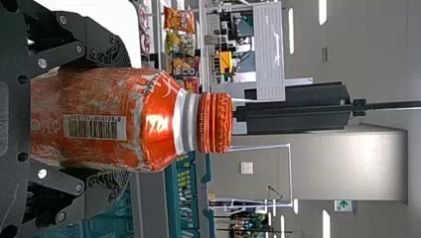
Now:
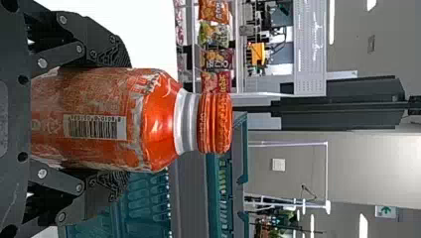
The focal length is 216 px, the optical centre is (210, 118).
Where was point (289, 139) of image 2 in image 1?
[255, 142]
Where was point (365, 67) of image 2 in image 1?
[320, 75]
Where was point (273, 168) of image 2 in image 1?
[242, 171]
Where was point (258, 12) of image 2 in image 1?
[225, 22]
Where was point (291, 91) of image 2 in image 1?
[254, 97]
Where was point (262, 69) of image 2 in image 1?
[230, 77]
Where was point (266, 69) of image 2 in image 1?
[234, 77]
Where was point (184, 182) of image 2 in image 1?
[143, 176]
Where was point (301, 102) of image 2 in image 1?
[264, 107]
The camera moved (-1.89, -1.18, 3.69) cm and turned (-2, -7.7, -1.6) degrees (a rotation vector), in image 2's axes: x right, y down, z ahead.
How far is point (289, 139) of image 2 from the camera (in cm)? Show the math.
Same point in image 1: (255, 142)
Lens distortion: small
Corrected for the turn = (255, 142) rotated by (2, 7.7, 1.6) degrees = (286, 137)
Disparity in x = 286 − 289 = -3 px, too small to triangulate
Depth by eye ≈ 216.9 cm
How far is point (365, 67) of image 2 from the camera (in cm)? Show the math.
Same point in image 1: (320, 75)
Lens distortion: small
Corrected for the turn = (320, 75) rotated by (2, 7.7, 1.6) degrees = (362, 67)
Disparity in x = 362 − 365 = -3 px, too small to triangulate
Depth by eye ≈ 356.4 cm
